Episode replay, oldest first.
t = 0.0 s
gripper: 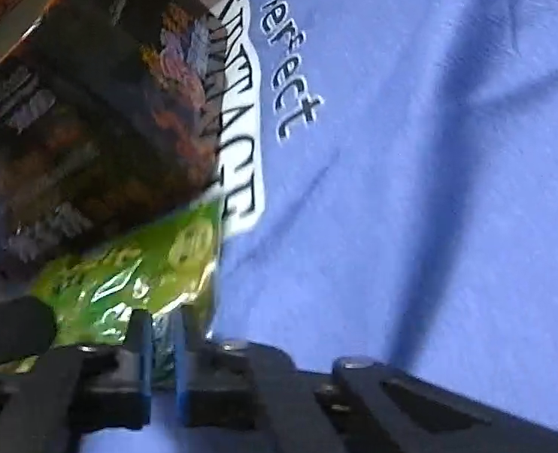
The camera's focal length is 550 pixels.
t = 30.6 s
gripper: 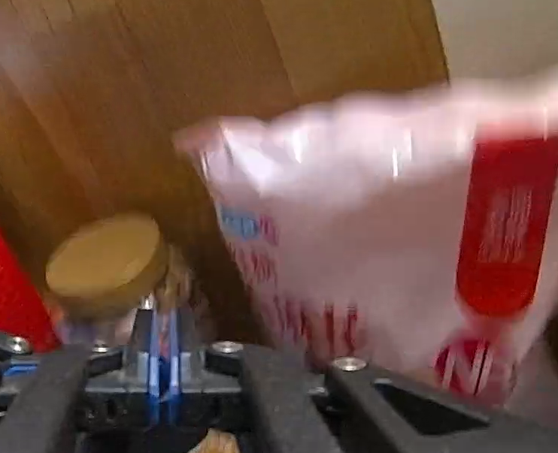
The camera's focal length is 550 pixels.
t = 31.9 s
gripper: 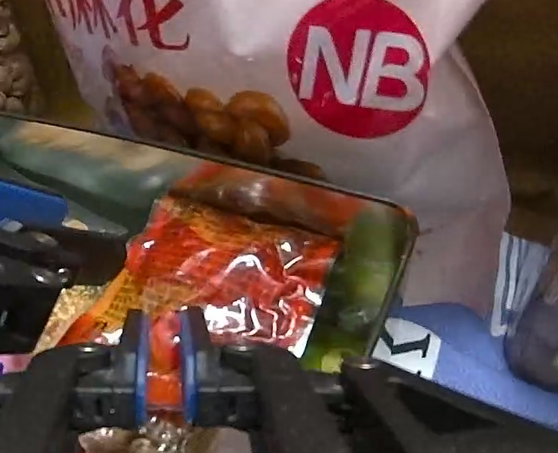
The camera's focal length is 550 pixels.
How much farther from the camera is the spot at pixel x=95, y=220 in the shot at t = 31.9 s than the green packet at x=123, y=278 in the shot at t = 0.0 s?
37 mm
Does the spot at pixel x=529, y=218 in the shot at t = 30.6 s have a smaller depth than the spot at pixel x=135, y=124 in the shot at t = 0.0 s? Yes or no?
No
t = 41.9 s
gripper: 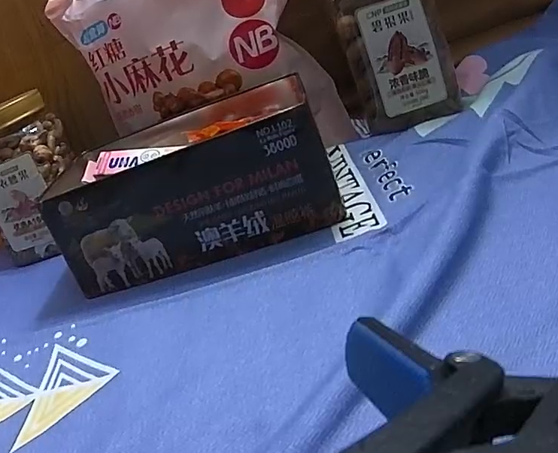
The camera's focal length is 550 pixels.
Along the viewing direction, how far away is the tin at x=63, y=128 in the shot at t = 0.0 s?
182 mm
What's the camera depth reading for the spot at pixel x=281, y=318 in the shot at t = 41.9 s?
309 mm
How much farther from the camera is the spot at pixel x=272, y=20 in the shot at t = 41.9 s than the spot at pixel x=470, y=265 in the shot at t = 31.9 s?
250 mm
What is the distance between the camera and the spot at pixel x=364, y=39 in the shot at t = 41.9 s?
463 mm
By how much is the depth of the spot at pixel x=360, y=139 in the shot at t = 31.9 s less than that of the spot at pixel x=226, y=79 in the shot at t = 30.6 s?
159 mm
